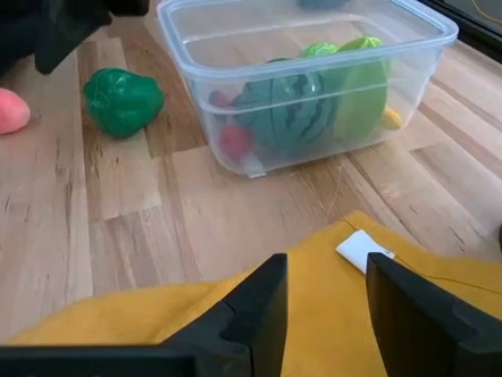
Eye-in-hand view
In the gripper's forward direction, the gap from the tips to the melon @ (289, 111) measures 13.1 cm.
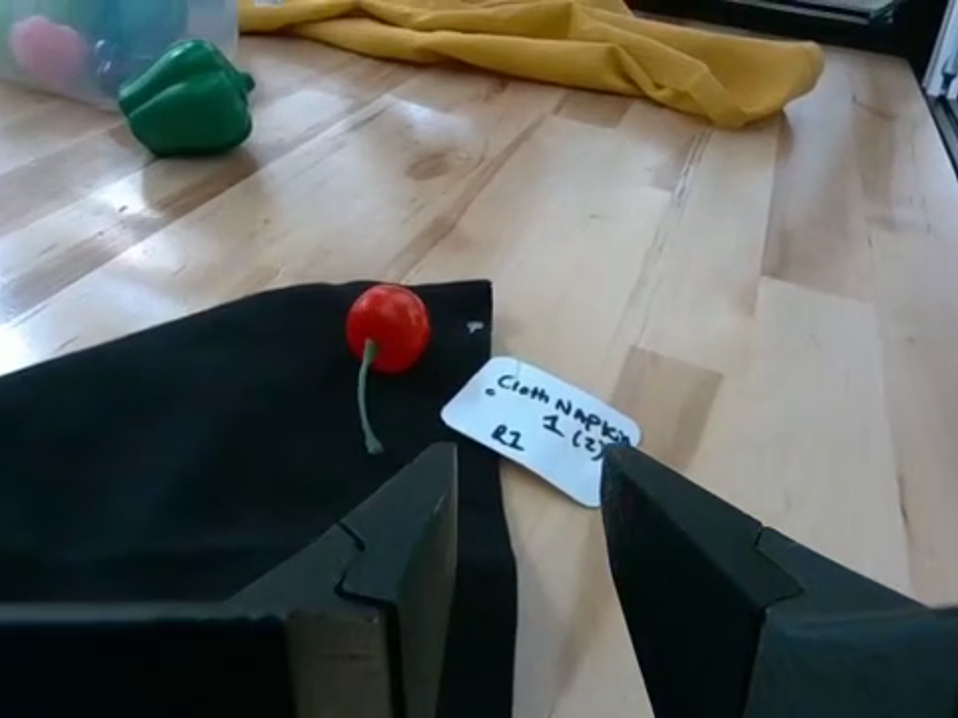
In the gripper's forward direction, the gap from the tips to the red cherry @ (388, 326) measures 8.0 cm.
